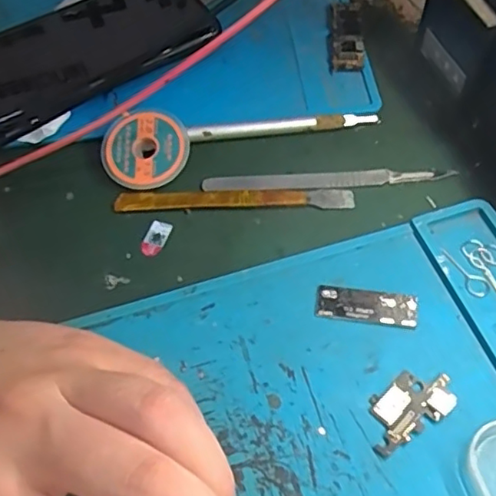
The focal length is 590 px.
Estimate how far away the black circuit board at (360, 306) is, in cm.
26.1
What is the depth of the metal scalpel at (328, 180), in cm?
30.4
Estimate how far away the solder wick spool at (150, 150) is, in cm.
30.8
